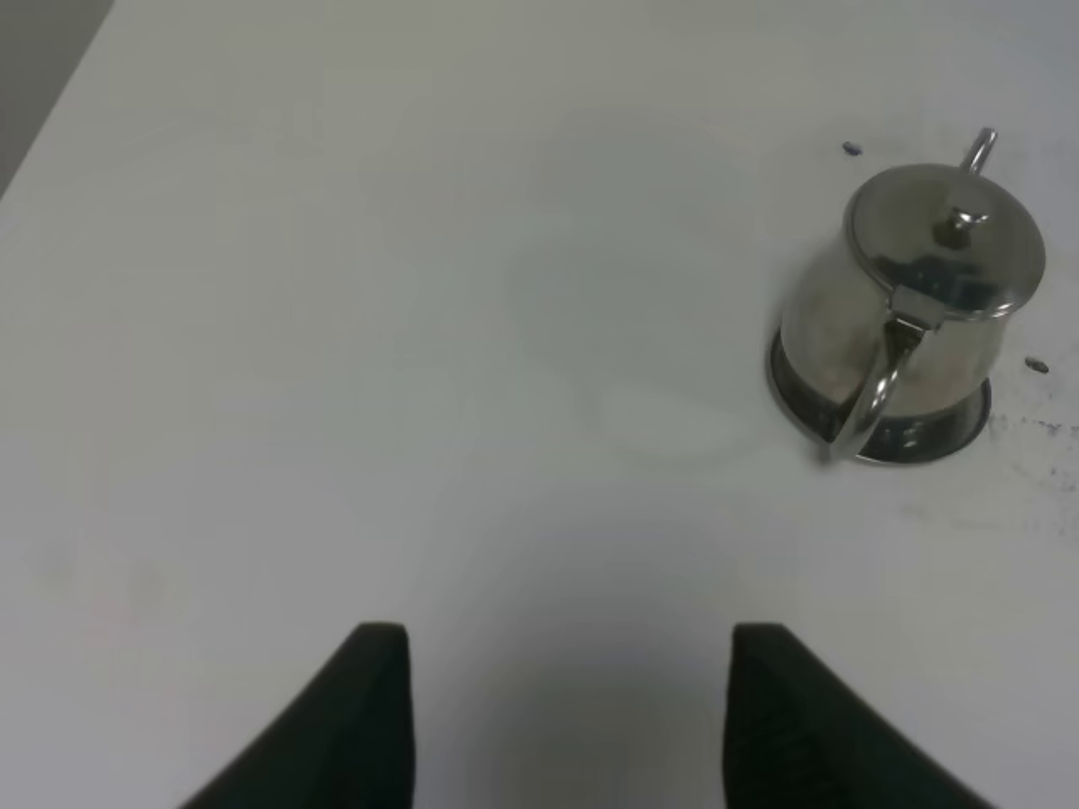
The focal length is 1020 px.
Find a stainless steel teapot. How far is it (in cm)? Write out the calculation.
Position in the image: (885, 346)
Edge pixels: (822, 258), (1001, 328)
Size in pixels = √((1001 − 822)² + (328 − 258)²) = 192 px
Real size ≈ 6.9 cm
Depth = focal length × real size ÷ size in pixels = 1020 × 6.9 ÷ 192 = 36.7 cm
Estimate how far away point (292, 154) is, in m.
0.512
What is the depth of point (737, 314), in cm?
46.9
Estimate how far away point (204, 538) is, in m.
0.389
